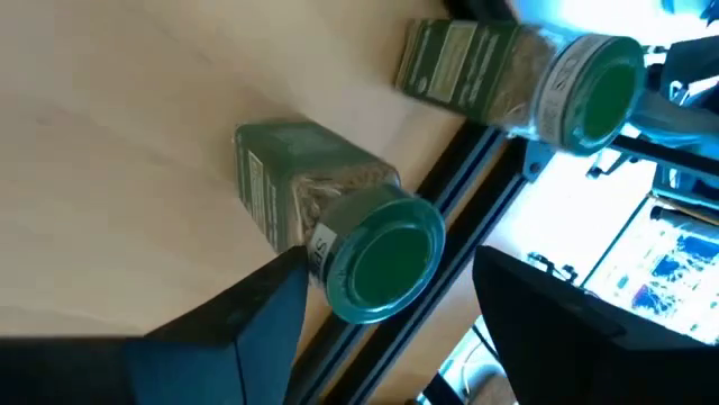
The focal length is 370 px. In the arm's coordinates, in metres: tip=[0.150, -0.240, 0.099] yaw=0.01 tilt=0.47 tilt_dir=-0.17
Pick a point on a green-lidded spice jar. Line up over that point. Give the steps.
Green-lidded spice jar: at (326, 200)
Where the gripper would land: (389, 260)
Gap right in the image ≈ -0.013 m
Gap up in the image ≈ 0.015 m
Image right, in the arm's axes = (cos(yaw), sin(yaw)) = (cos(0.01), sin(0.01)) = (1.000, 0.010)
Image up, in the arm's axes = (-sin(yaw), cos(yaw)) = (-0.010, 1.000)
Move = gap right × image right + gap up × image up = -0.013 × (1.000, 0.010) + 0.015 × (-0.010, 1.000) = (-0.013, 0.015) m
Goal = tip + move = (0.150, -0.240) + (-0.013, 0.015) = (0.137, -0.225) m
Distance to move = √((-0.013)² + 0.015²) = 0.01985 m
Lined up to begin with (within 0.02 m)? 0.01985 < 0.02, so yes
